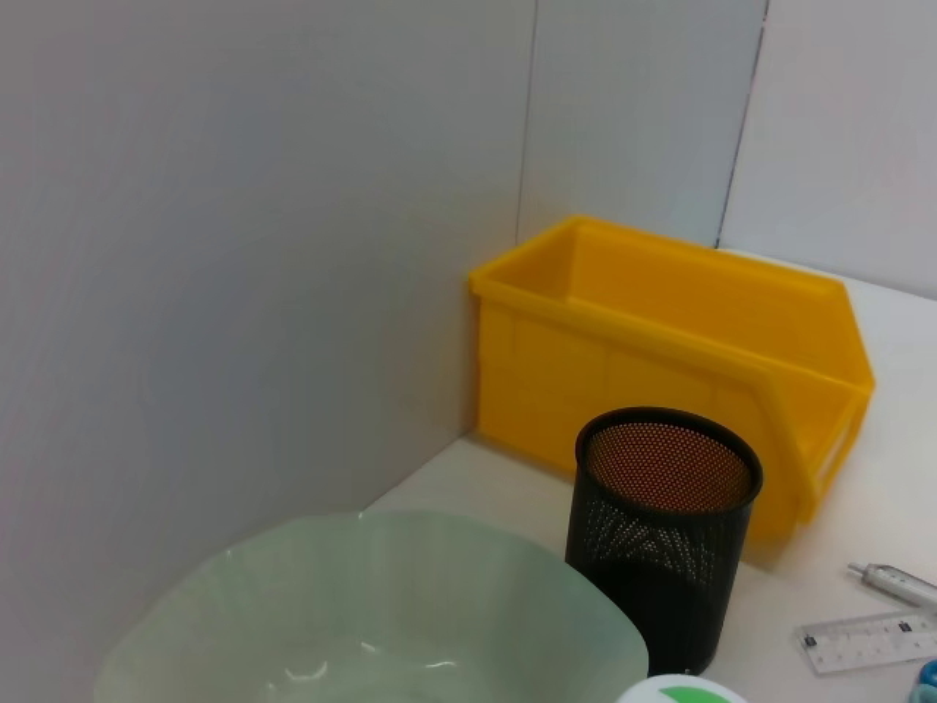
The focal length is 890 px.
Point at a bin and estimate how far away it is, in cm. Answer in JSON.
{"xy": [674, 366], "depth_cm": 47.7}
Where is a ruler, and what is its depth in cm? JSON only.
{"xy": [871, 640], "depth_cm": 44.7}
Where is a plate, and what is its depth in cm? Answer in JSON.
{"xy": [366, 614], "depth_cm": 42.2}
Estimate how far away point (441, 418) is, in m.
0.563
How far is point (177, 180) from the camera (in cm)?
33.5
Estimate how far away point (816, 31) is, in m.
0.791
